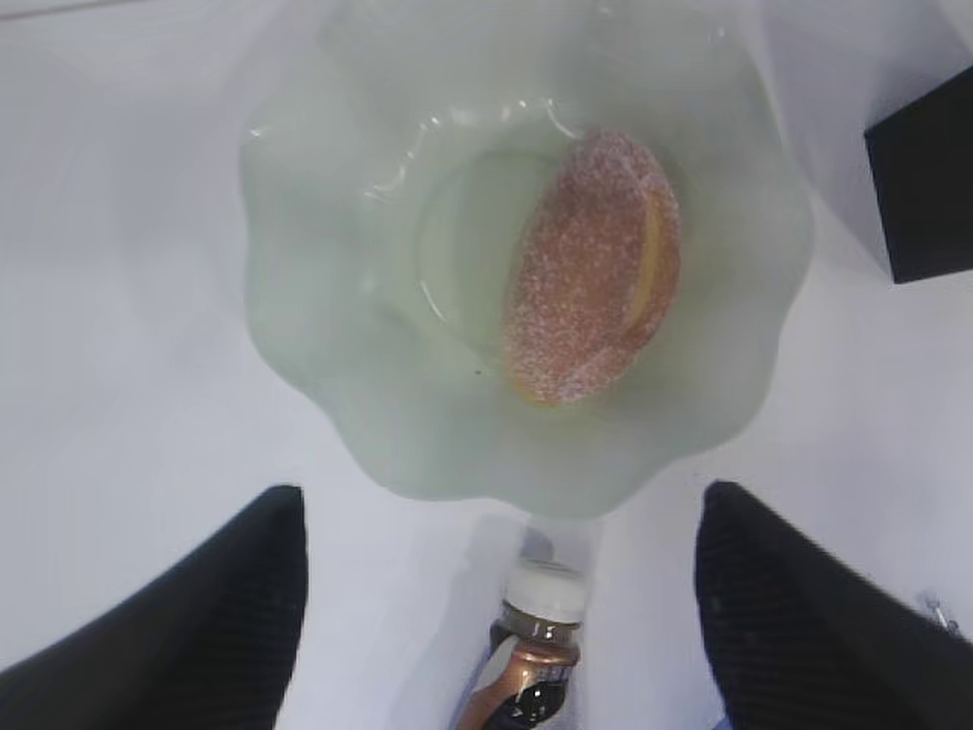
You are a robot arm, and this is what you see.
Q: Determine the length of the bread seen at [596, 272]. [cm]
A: 11.3 centimetres
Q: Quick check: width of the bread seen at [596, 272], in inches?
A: 2.5 inches
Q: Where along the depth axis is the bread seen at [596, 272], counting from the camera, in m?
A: 0.279 metres
